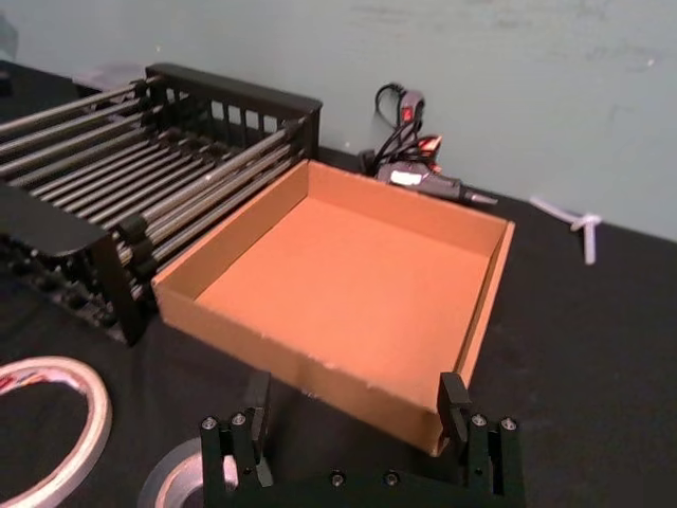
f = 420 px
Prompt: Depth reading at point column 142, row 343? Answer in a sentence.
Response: Point column 142, row 343 sits about 0.277 m away.

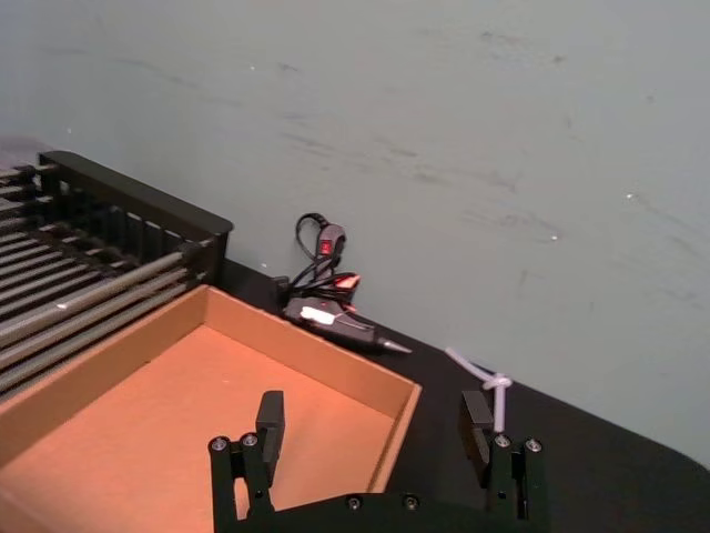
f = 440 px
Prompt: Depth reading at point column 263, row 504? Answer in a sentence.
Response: Point column 263, row 504 sits about 0.139 m away.

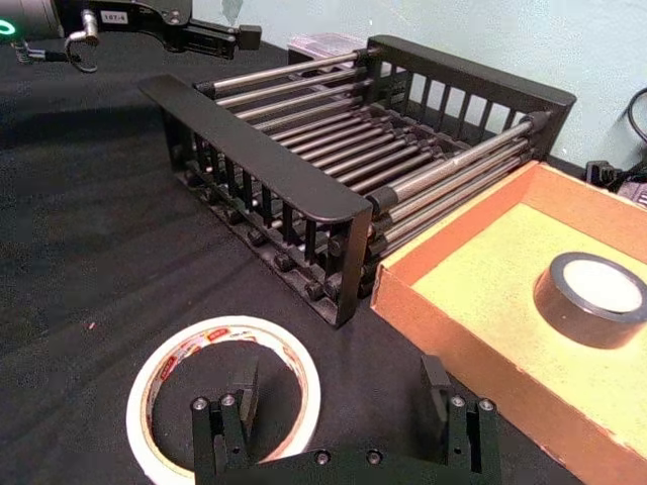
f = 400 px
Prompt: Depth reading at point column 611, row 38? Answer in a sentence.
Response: Point column 611, row 38 sits about 0.354 m away.

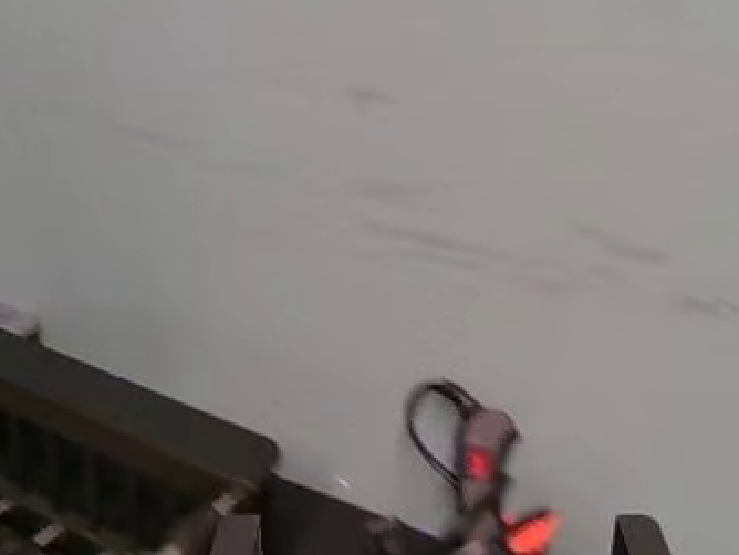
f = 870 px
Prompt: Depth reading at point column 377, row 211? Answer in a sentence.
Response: Point column 377, row 211 sits about 0.401 m away.

